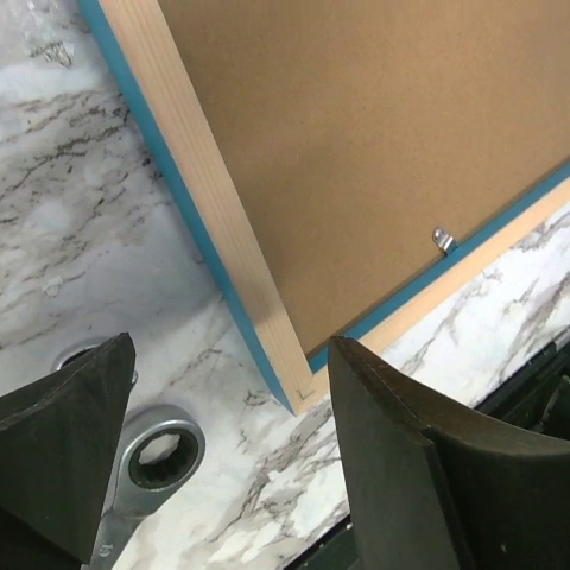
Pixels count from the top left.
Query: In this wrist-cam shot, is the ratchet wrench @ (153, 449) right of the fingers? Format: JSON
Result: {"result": false}
